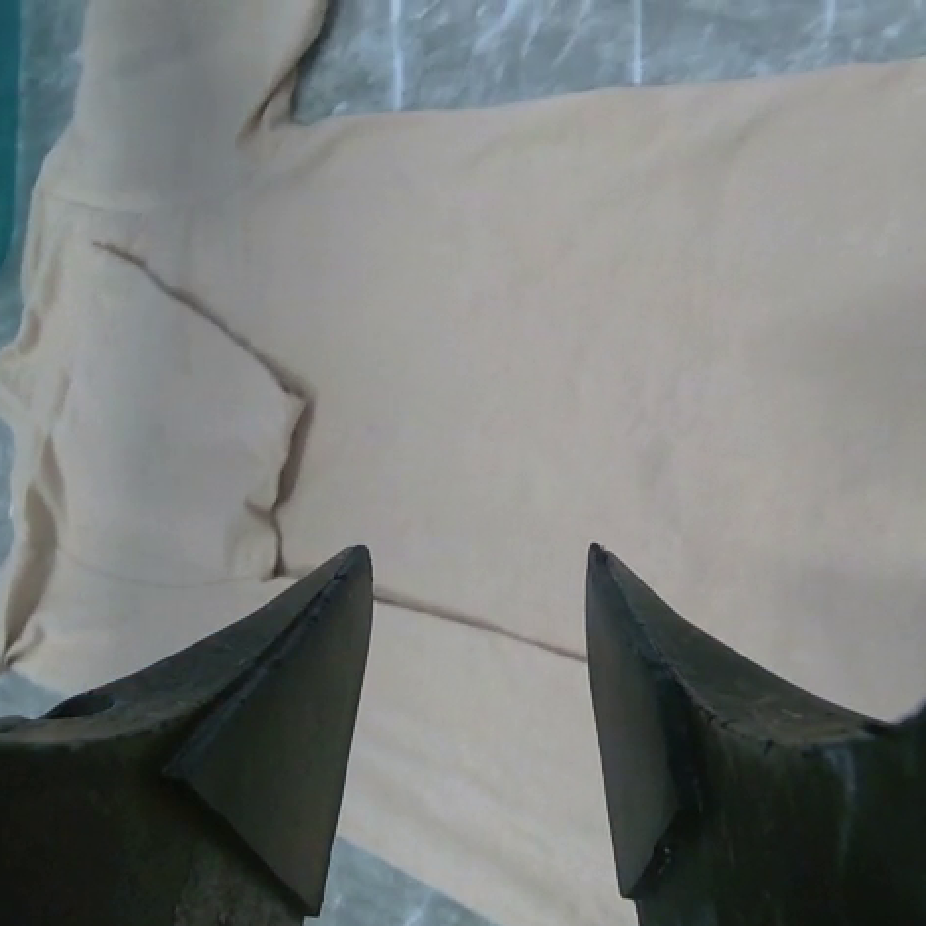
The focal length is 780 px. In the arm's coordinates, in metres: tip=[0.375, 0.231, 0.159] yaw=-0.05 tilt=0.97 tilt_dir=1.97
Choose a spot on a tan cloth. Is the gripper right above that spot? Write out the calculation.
Tan cloth: pixel (774, 336)
Spot straight below the gripper: (713, 511)
Gap right in the picture ≈ 0.020 m
Gap up in the picture ≈ 0.059 m
Picture right, in the arm's axes = (cos(yaw), sin(yaw)) = (cos(-0.05), sin(-0.05)) = (0.999, -0.050)
Picture up, in the arm's axes = (-sin(yaw), cos(yaw)) = (0.050, 0.999)
Move = gap right × picture right + gap up × picture up = 0.020 × (0.999, -0.050) + 0.059 × (0.050, 0.999) = (0.023, 0.058) m
Target = tip + move = (0.375, 0.231) + (0.023, 0.058) = (0.398, 0.289) m
Length of the move = √(0.023² + 0.058²) = 0.062 m
Lined up (within 0.02 m)? 0.062 ≥ 0.02, so no
